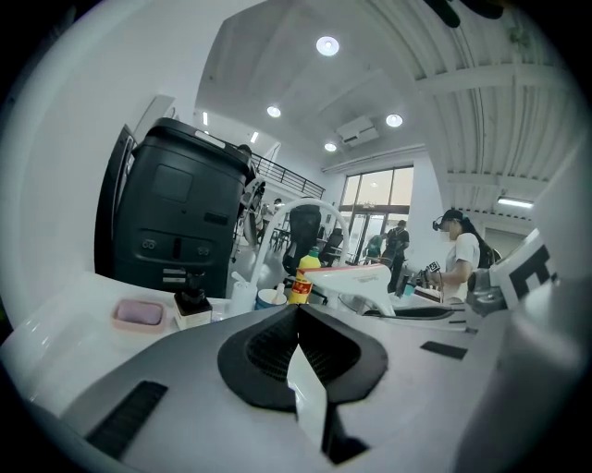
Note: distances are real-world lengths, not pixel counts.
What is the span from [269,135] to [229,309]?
21.208ft

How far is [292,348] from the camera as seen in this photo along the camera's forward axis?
91mm

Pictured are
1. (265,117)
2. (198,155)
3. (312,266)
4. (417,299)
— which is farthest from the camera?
(265,117)

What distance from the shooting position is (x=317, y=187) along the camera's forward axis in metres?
6.98

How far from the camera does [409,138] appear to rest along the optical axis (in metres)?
3.37

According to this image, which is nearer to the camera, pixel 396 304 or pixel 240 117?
pixel 396 304

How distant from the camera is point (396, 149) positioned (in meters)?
3.78

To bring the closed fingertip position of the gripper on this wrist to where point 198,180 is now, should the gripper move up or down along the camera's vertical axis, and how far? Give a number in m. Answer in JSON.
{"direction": "up", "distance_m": 0.281}

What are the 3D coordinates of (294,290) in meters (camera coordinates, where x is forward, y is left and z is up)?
(0.379, 0.005, -0.157)

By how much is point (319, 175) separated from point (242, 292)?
7.47 metres

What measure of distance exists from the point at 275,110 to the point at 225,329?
6159 mm

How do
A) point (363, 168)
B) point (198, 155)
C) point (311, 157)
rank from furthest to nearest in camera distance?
point (311, 157), point (363, 168), point (198, 155)

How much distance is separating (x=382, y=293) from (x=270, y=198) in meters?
5.98

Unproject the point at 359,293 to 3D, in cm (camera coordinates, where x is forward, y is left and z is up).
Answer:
(12.8, -6.3, -5.9)

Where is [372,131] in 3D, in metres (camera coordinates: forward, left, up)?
(3.916, -2.689, 3.689)

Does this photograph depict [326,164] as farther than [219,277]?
Yes

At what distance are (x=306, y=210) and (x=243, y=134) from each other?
5.61m

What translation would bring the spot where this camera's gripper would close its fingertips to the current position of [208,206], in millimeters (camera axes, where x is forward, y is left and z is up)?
(434, 390, 179)

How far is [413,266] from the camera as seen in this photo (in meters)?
3.37

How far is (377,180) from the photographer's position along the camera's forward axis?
5181mm

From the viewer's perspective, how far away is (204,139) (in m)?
0.42

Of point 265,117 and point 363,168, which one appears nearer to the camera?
point 265,117

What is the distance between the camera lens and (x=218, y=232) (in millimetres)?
602

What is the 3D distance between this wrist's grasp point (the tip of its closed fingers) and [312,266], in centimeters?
26.3

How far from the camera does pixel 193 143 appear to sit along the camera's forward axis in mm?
419

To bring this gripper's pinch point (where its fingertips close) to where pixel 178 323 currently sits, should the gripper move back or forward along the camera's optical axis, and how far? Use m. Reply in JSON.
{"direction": "forward", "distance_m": 0.096}

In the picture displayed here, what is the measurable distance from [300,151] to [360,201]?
3.59 m
